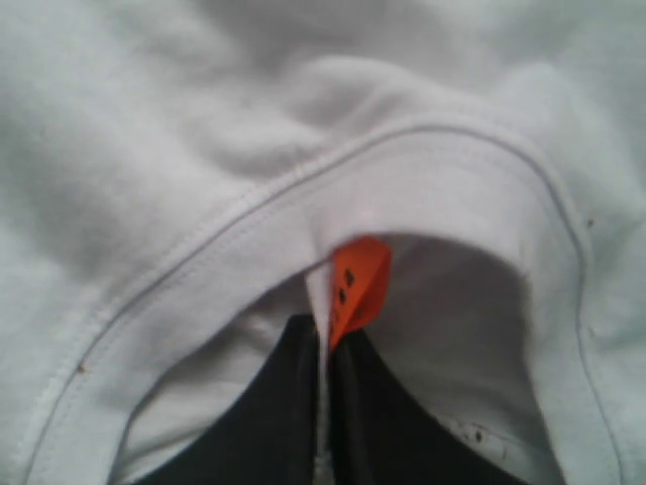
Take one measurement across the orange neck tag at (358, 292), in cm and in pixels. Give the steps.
True size ~ 2.1 cm
Edges: (357, 329), (362, 236)
Size in the image = sqrt((362 - 357)**2 + (329 - 236)**2) = 93 px
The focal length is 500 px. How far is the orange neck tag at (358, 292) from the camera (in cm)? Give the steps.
Distance = focal length * true size / size in the image = 500 * 2.1 / 93 = 11.3 cm
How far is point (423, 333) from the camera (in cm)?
12.4
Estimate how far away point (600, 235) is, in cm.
12.7
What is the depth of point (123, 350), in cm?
11.7
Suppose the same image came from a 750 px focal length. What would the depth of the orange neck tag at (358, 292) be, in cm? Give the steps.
Distance = focal length * true size / size in the image = 750 * 2.1 / 93 = 16.9 cm
